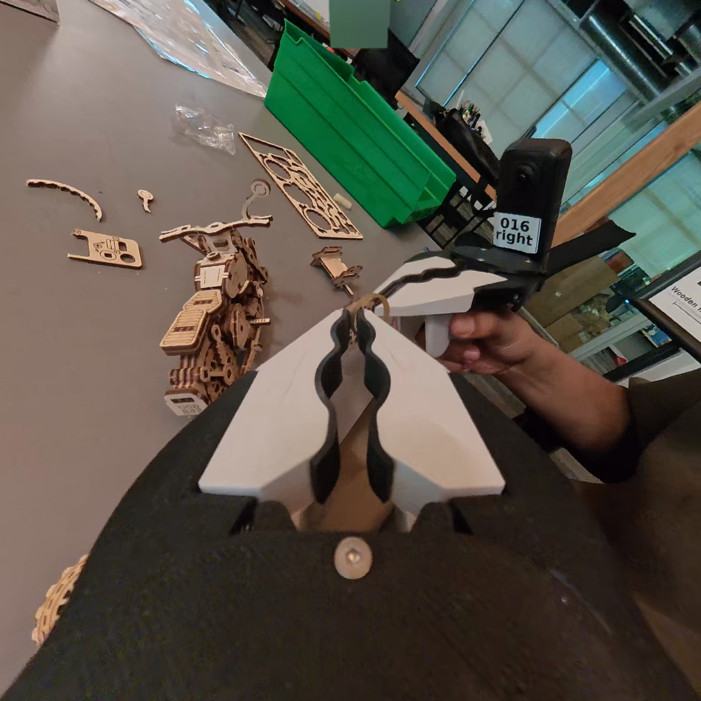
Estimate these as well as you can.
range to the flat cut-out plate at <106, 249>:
18.2 cm.
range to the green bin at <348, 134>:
43.7 cm.
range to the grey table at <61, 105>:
22.8 cm.
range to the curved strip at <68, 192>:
19.2 cm.
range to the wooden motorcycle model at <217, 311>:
15.4 cm.
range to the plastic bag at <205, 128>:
31.9 cm.
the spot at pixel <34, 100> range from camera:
21.6 cm.
